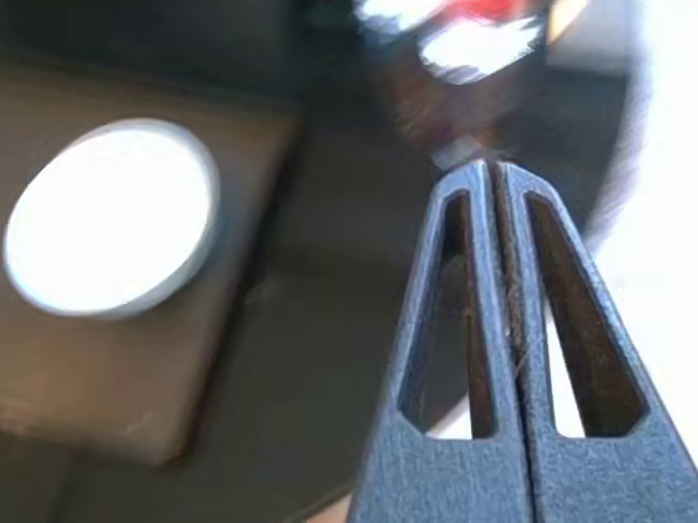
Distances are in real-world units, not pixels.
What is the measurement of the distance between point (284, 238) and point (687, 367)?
589mm

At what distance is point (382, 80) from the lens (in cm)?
61.5

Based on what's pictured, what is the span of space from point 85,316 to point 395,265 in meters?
0.211

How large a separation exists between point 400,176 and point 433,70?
9.6cm

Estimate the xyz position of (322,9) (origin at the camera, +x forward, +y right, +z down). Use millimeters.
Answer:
(653, -21, -207)

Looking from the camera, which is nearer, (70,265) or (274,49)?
(70,265)

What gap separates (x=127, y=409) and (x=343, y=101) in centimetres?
26.7

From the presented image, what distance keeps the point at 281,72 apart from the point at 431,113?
0.125 metres

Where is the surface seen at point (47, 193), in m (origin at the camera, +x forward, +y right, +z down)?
(0.563, -0.202, -0.047)

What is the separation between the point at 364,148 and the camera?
590 millimetres

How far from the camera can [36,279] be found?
1.787 feet

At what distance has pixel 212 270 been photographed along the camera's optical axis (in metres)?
0.558

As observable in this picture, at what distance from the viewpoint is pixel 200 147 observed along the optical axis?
605 millimetres

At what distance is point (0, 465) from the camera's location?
1.729 ft

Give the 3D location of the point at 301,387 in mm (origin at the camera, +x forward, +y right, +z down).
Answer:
(520, -29, 80)

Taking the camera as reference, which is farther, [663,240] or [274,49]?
[663,240]

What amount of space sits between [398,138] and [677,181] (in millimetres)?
597

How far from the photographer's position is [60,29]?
67.9 centimetres

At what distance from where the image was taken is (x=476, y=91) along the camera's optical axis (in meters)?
0.597

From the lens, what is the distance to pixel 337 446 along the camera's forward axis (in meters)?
0.500

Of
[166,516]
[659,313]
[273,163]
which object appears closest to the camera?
[166,516]

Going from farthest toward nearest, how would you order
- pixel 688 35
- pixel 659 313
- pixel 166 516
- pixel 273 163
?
pixel 688 35
pixel 659 313
pixel 273 163
pixel 166 516

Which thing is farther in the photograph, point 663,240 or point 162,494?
point 663,240
